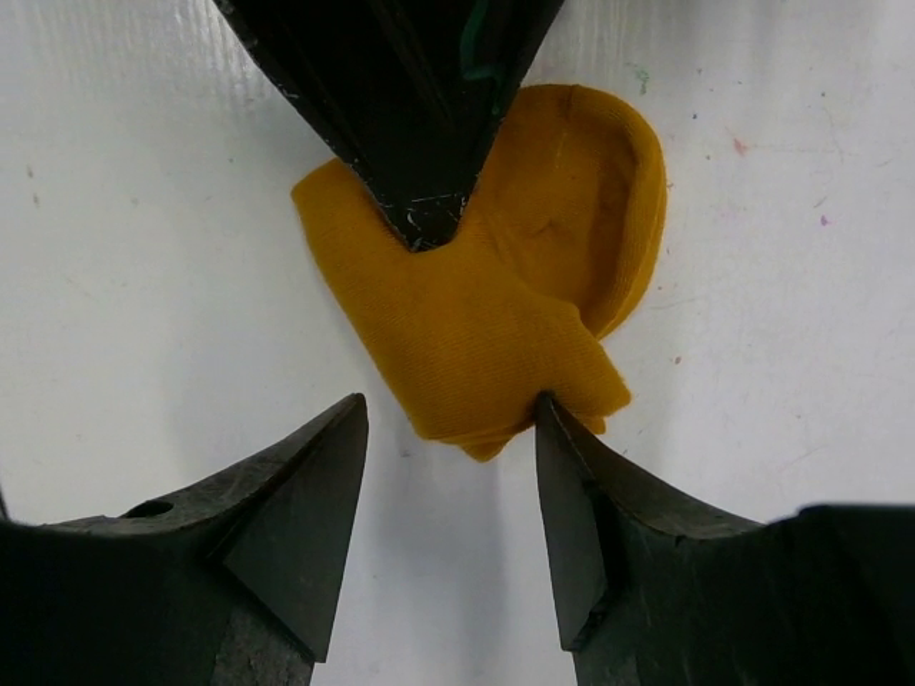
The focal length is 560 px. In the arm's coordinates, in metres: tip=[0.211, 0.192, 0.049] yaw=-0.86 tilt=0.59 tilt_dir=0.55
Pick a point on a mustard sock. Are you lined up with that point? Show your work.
Mustard sock: pixel (481, 322)
Where the gripper would land: (448, 405)
Gap right in the image ≈ 0.009 m
Gap up in the image ≈ 0.023 m
Image right, in the arm's axes = (cos(yaw), sin(yaw)) = (cos(-0.86), sin(-0.86)) = (0.652, -0.758)
Image up, in the arm's axes = (-sin(yaw), cos(yaw)) = (0.758, 0.652)
Move = gap right × image right + gap up × image up = 0.009 × (0.652, -0.758) + 0.023 × (0.758, 0.652) = (0.023, 0.008) m
Goal = tip + move = (0.211, 0.192) + (0.023, 0.008) = (0.234, 0.200) m
Distance to move = √(0.023² + 0.008²) = 0.024 m
Lined up (within 0.02 m)? 0.024 ≥ 0.02, so no
